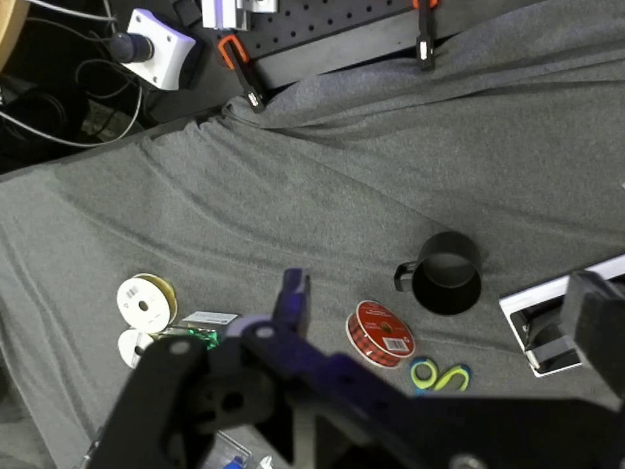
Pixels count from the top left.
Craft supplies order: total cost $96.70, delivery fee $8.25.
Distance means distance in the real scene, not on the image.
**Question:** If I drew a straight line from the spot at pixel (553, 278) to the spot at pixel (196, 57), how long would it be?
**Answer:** About 57.0 cm, straight-line.

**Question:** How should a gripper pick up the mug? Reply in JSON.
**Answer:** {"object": "mug", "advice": "Grasp it by the handle or rim and keep it upright"}

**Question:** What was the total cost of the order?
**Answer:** It was $96.70.

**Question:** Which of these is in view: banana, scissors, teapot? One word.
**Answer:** Scissors

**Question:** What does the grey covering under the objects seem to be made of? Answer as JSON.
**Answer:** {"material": "fabric"}

